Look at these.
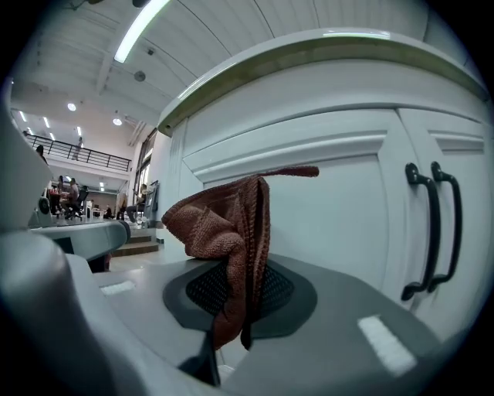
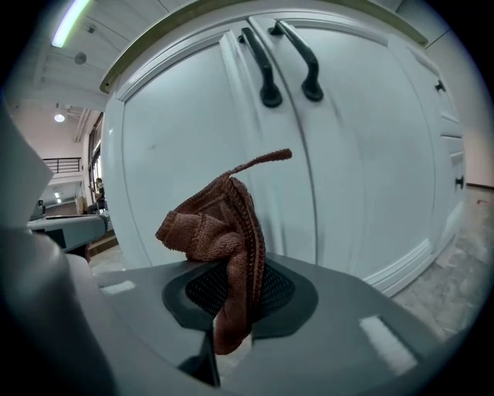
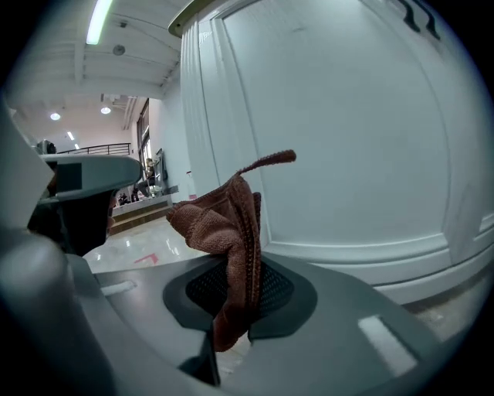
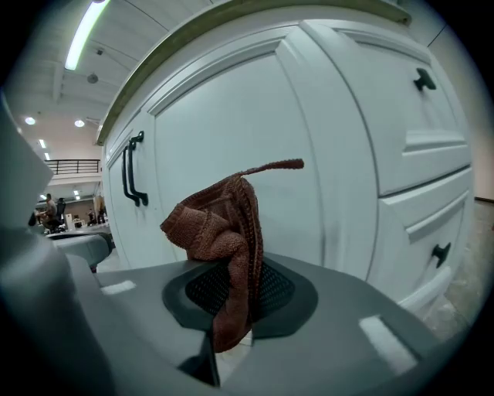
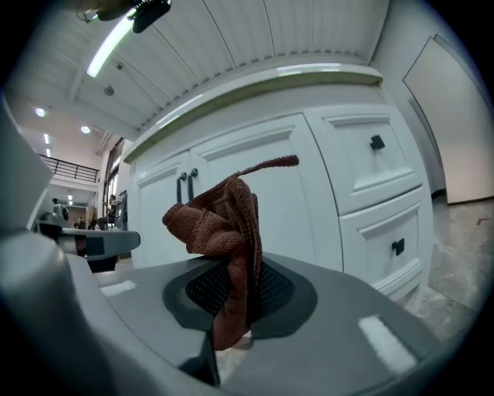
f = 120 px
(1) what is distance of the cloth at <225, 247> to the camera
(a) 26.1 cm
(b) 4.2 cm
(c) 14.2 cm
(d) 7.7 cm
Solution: d
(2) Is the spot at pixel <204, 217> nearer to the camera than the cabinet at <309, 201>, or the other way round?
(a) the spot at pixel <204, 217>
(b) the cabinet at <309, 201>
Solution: a
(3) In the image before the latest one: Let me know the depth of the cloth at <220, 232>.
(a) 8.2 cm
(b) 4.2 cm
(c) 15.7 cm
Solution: a
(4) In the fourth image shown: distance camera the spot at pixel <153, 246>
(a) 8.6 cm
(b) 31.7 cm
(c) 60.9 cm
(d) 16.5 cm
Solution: d
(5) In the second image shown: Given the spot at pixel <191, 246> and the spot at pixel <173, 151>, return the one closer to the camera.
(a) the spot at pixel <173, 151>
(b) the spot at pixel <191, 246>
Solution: b
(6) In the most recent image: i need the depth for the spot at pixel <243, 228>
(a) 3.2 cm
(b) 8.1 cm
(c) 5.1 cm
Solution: b
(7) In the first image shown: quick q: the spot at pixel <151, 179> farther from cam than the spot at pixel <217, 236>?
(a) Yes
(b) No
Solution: a
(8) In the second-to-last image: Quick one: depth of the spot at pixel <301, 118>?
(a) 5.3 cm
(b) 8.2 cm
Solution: b
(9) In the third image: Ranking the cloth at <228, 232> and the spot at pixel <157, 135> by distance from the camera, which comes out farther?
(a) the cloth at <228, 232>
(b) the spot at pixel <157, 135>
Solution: b
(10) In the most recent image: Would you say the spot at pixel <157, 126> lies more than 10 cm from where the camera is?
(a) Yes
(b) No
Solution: a
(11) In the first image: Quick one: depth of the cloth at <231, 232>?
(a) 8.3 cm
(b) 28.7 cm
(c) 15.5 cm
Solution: a
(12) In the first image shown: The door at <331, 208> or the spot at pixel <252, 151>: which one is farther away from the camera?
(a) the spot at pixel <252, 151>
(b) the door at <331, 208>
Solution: a
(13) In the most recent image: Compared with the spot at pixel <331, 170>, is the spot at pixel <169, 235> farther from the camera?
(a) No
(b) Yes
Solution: b
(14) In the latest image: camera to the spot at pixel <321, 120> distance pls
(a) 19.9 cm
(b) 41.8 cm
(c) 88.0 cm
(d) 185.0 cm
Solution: a
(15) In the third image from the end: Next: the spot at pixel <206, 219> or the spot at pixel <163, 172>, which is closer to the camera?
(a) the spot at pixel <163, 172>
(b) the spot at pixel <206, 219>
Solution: b
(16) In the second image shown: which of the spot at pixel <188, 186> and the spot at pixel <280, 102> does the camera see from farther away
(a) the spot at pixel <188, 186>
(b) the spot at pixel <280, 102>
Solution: a
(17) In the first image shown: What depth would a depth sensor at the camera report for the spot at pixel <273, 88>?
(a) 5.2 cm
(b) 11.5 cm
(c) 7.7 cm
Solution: b
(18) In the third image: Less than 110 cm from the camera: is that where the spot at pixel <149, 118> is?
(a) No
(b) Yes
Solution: a
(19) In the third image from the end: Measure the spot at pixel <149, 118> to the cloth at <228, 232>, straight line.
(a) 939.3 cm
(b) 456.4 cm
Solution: b
